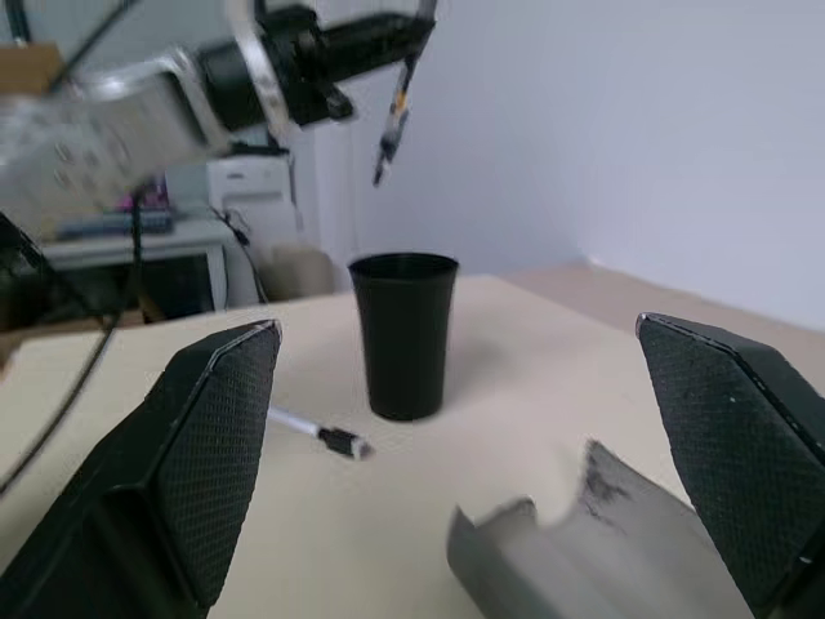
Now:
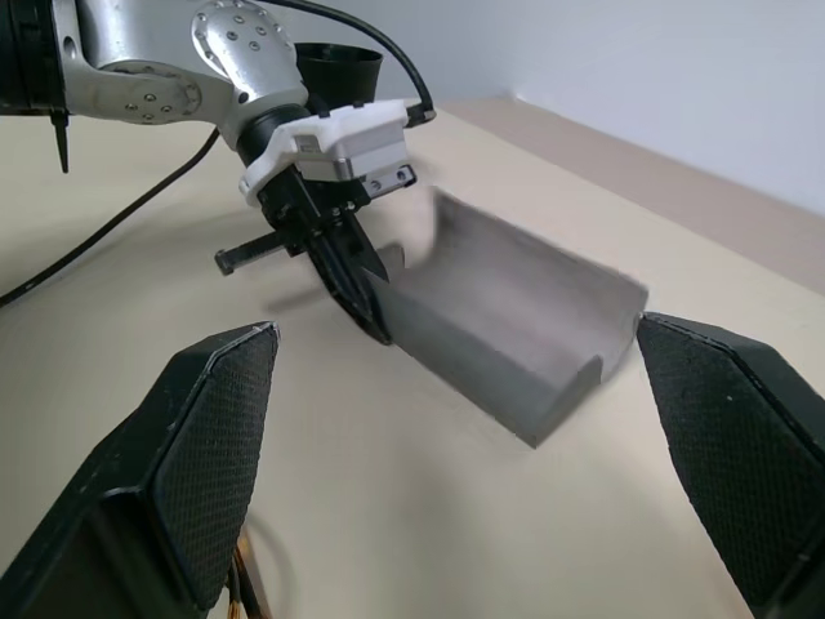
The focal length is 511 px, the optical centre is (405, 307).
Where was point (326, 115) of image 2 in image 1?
moved
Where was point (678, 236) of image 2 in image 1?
out of view
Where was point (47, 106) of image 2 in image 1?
moved
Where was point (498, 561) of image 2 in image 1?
out of view
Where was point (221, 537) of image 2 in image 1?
on the gripper
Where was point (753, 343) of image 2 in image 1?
on the gripper
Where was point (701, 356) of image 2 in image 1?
on the gripper
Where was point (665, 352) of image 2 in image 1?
on the gripper
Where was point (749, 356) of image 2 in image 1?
on the gripper
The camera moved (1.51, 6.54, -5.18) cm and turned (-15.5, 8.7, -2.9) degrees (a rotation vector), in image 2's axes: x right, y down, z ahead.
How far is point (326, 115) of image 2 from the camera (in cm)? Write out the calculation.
In image 1: it moved, so can't triangulate
Depth by eye: about 22.9 cm
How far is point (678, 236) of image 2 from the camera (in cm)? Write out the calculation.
In image 1: out of view, so can't triangulate
Depth by eye: about 46.5 cm
